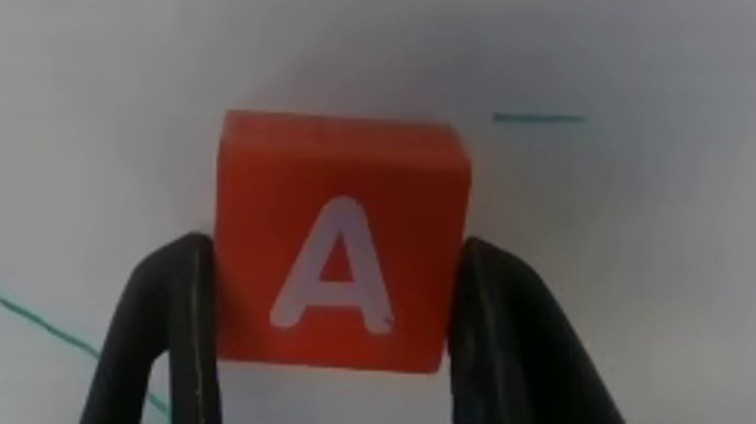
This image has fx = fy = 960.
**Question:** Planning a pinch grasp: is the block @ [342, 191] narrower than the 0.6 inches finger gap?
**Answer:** No.

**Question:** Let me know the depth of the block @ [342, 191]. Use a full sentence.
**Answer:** The estimated depth of the block @ [342, 191] from the camera is 11.5 centimetres.

